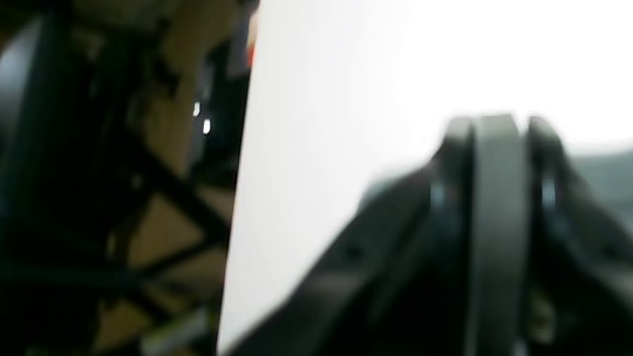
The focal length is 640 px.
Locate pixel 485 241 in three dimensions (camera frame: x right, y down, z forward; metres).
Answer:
(0.025, 0.010, 0.093)

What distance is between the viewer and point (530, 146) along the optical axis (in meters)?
0.10

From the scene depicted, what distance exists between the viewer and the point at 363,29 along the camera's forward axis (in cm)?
36.6

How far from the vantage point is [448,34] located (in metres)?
0.29

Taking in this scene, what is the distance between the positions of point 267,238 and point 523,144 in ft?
1.03

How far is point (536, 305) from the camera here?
0.10 metres

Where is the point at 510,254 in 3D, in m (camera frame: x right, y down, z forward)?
(0.029, 0.012, 0.092)

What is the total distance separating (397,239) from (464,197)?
0.01 metres

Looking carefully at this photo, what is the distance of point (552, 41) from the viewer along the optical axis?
0.23 m

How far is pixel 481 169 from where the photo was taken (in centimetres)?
9.8

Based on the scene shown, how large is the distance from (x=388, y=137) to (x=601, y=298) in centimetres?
24.4

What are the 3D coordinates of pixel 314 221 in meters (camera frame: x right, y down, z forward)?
(0.001, 0.024, 0.359)

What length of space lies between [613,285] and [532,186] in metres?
0.03

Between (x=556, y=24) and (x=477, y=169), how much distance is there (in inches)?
6.29

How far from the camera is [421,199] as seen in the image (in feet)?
0.32

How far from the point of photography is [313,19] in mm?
429

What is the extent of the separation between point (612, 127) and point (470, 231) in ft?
0.41

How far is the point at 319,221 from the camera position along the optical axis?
35.3 cm
